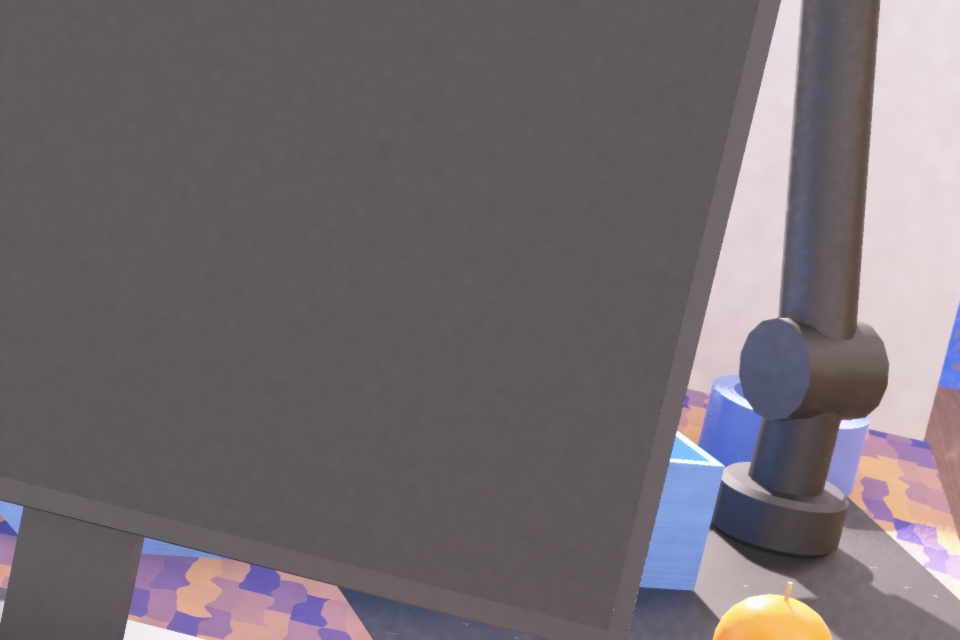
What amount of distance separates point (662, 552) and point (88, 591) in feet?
1.478

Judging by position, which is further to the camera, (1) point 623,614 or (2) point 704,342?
(2) point 704,342

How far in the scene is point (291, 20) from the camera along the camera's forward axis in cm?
166.3

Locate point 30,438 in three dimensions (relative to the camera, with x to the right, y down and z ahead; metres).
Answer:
(-0.208, 0.055, 1.721)

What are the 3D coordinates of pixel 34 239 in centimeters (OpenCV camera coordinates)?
(-20.4, -3.7, 170.1)

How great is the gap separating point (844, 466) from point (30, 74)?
0.826 m

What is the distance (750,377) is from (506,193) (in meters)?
0.577

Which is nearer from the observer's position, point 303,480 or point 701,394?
point 303,480

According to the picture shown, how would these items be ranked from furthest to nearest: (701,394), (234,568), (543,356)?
(701,394) > (234,568) > (543,356)

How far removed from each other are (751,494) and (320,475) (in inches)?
21.84

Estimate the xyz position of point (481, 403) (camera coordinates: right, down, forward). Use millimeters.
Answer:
(1, 38, 1689)

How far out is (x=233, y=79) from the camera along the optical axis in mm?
1672

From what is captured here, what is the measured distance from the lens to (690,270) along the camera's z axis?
1663 millimetres

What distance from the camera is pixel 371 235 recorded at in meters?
1.679

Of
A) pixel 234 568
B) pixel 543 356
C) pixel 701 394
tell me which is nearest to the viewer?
pixel 543 356

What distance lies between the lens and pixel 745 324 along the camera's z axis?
104.36 inches

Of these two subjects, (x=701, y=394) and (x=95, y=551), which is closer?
(x=95, y=551)

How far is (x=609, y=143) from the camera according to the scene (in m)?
1.656

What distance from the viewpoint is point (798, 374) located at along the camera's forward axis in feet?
7.171

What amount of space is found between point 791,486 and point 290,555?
1.865 ft

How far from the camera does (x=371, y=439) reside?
1700 mm

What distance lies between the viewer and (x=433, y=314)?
1.683 meters

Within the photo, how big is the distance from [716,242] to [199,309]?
238 mm
